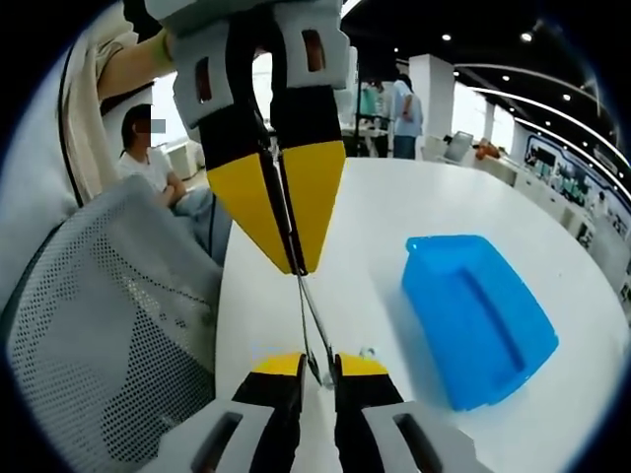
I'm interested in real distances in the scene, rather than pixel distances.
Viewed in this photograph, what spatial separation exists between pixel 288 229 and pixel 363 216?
27.8 centimetres

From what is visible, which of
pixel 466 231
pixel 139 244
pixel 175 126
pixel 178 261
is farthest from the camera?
pixel 175 126

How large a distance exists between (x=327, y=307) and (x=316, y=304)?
1.1 cm

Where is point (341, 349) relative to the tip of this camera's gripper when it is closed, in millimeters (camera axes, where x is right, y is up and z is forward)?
(15, -20, 34)

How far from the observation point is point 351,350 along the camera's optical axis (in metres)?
0.159

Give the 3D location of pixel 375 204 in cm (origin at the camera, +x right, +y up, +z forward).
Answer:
(10.6, 8.9, 37.1)

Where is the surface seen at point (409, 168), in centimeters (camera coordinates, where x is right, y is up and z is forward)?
(30.6, 28.2, 60.9)

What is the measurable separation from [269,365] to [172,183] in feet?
3.582

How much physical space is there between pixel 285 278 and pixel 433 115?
4.124 metres

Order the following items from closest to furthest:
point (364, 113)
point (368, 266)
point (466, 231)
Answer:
1. point (368, 266)
2. point (466, 231)
3. point (364, 113)

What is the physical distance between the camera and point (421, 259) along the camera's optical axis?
16.7cm

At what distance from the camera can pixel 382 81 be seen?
1203 millimetres

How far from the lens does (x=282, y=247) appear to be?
0.239 feet

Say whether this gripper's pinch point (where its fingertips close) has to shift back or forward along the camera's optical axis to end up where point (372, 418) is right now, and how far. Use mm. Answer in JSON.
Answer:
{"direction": "back", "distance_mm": 79}

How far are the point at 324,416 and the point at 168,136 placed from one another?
4.703m

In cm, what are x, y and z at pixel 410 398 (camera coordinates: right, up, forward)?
(7.1, -11.3, 11.9)

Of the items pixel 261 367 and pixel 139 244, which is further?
pixel 139 244

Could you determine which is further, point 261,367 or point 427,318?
point 427,318

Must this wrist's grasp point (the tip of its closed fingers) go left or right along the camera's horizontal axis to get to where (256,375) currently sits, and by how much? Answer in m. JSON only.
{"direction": "left", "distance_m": 0.029}

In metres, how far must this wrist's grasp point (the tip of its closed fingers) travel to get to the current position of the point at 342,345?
0.044

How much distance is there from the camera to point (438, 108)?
8.697 feet

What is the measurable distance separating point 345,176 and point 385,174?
0.125 meters

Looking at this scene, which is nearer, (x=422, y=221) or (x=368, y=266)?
(x=368, y=266)

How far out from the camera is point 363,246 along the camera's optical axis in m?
0.268

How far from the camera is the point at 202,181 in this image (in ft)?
9.396

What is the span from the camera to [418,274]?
175 millimetres

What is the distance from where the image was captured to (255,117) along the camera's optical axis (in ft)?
0.208
